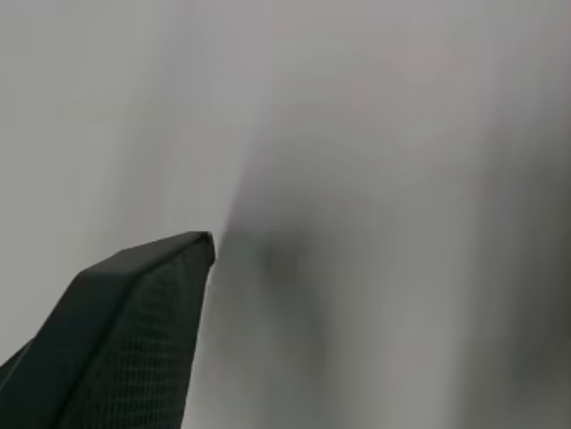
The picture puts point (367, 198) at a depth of 11 centimetres.
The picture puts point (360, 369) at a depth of 10 centimetres.
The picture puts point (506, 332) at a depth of 10 centimetres.
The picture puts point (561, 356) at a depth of 9 centimetres.
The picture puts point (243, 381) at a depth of 10 centimetres.
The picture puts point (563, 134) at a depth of 10 centimetres.
